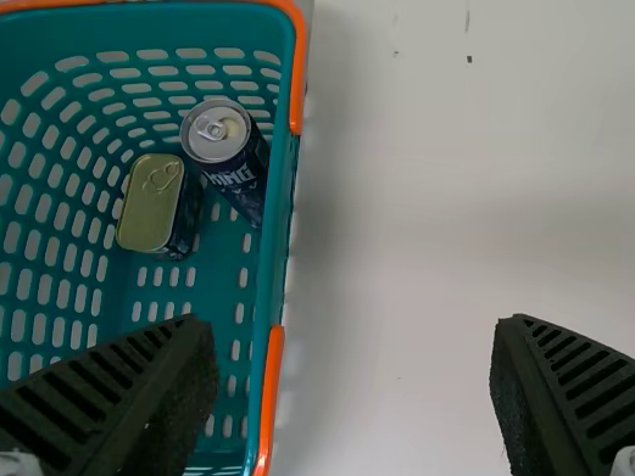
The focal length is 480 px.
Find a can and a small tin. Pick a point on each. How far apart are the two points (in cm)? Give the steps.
Can: at (222, 140), depth ≈ 35.2 cm
Small tin: at (162, 200), depth ≈ 45.7 cm
Gap in the image plane ≈ 9.8 cm
Depth gap = 45.7 − 35.2 = 10.5 cm
Straight-line distance = √(gap in the image plane² + depth gap²) = √(9.8² + 10.5²) = 14.4 cm
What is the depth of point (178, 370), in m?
0.09
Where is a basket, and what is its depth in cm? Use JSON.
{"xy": [102, 84], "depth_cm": 42.1}
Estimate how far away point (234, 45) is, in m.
0.38
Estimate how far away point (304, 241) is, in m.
0.34
